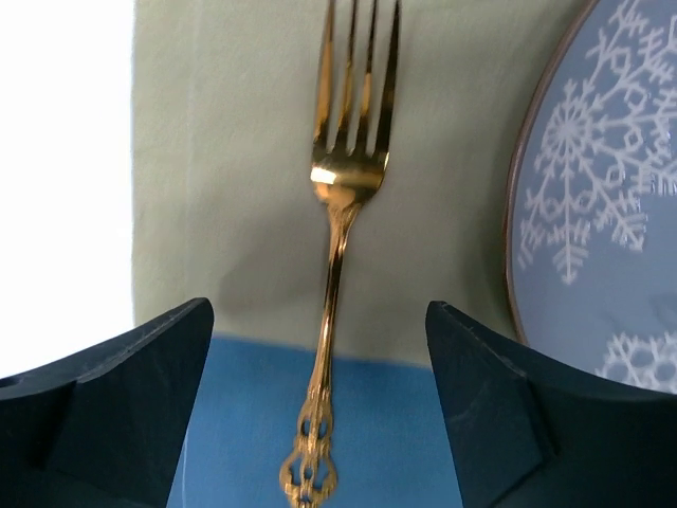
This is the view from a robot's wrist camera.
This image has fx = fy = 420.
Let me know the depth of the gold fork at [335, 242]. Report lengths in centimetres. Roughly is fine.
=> 15 cm
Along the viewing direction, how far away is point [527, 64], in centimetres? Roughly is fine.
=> 13 cm
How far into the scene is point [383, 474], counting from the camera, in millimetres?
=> 179 mm
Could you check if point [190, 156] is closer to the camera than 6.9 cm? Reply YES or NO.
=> NO
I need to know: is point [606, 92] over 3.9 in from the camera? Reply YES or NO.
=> YES
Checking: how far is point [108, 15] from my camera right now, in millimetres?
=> 138 mm
